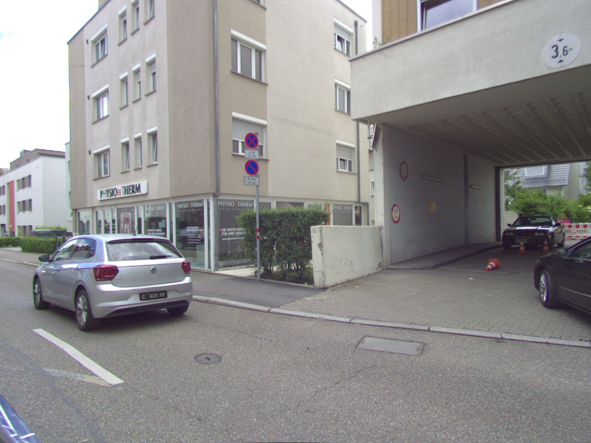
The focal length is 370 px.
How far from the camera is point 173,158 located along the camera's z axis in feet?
43.2

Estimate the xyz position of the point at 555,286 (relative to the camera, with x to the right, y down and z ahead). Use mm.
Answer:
(4226, 1022, 6060)

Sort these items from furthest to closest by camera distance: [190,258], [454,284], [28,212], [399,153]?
[28,212], [399,153], [454,284], [190,258]

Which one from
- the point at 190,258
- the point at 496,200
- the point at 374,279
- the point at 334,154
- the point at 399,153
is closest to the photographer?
the point at 190,258

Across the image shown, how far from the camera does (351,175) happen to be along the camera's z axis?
17.9m

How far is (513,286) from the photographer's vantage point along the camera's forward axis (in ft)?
25.5

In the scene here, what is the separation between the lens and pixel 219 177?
466 inches

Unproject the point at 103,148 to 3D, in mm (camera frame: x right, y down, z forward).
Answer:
(-9216, -3394, 17494)

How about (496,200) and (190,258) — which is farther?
(496,200)

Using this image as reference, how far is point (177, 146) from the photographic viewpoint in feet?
42.9

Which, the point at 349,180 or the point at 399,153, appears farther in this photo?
the point at 349,180

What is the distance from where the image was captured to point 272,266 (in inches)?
375

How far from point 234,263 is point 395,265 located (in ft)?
21.3

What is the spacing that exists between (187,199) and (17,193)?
156 feet

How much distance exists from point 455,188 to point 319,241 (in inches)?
343

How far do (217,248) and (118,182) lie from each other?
24.3 ft

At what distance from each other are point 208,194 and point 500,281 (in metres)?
8.62

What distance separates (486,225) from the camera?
57.8ft

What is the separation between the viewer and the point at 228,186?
12.3 meters

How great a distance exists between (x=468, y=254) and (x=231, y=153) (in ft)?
28.3

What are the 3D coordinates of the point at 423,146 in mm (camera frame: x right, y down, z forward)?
(4241, -2414, 12300)

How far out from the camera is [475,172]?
1660 cm

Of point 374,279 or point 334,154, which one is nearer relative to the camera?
point 374,279
